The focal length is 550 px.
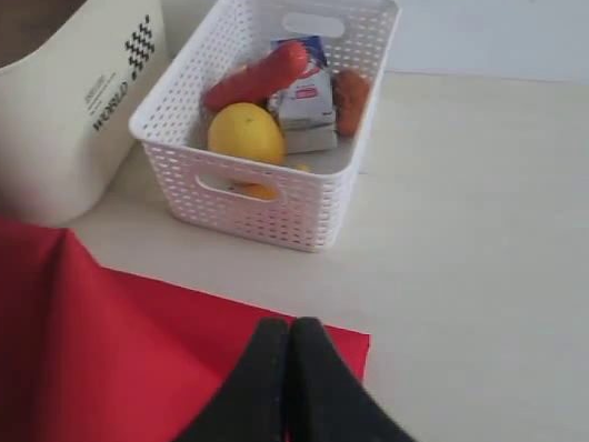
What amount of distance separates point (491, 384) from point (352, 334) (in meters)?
0.09

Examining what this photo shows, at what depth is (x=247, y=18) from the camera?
0.48 meters

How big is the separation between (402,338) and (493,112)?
0.806 ft

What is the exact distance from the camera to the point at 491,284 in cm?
37.2

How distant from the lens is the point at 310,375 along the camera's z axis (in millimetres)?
91

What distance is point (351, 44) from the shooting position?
0.48 metres

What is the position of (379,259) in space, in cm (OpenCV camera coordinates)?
(6.0, 2.7, 38.5)

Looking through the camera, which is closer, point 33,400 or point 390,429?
point 390,429

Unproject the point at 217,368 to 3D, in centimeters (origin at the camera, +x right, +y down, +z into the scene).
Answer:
(-4.6, 8.7, 32.5)

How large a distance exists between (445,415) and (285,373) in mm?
251

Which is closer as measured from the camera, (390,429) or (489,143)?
(390,429)

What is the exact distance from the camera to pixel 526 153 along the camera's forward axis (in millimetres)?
453

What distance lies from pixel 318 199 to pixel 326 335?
0.23 metres

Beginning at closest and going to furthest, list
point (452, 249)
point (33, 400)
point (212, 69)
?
point (33, 400), point (452, 249), point (212, 69)

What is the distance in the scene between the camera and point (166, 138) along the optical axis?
1.272 feet

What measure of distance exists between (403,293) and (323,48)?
0.793 feet

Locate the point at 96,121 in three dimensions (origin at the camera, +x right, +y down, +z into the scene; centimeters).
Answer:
(-13.9, -7.0, 38.2)

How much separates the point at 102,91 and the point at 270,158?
12.6 cm

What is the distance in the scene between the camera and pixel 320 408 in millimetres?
82

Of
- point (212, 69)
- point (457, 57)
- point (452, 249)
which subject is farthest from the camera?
point (457, 57)

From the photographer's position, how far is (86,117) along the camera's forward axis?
36.8 centimetres

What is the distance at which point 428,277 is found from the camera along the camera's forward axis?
0.38 metres
